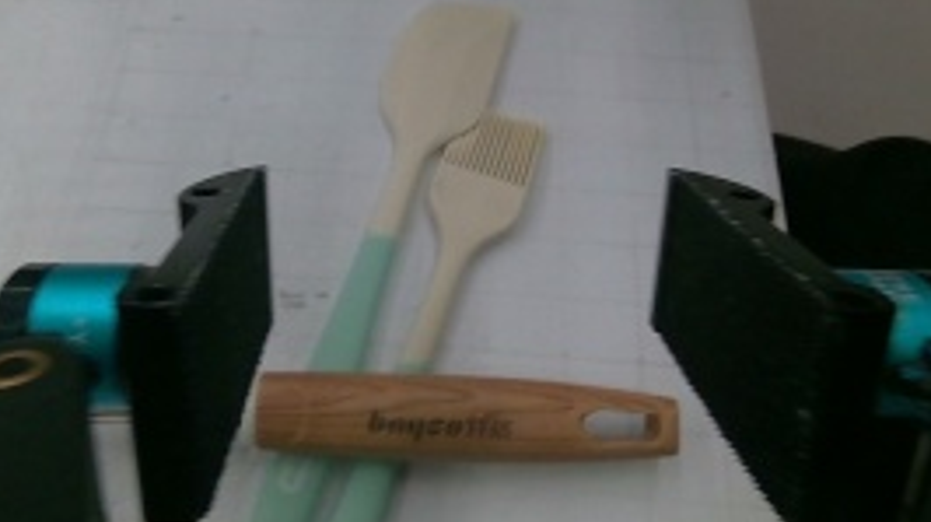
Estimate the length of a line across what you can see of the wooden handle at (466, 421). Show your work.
True size ≈ 2.2 cm
Endpoints: (466, 456), (468, 375)
Size in the image = sqrt((468 - 466)^2 + (456 - 375)^2) = 81 px
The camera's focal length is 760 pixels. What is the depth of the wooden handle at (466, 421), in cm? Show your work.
Depth = focal length * true size / size in the image = 760 * 2.2 / 81 = 20.6 cm
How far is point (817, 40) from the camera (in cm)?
102.8
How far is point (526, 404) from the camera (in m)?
0.210
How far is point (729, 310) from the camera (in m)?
0.088
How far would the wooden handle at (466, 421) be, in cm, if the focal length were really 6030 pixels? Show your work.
Depth = focal length * true size / size in the image = 6030 * 2.2 / 81 = 163.8 cm
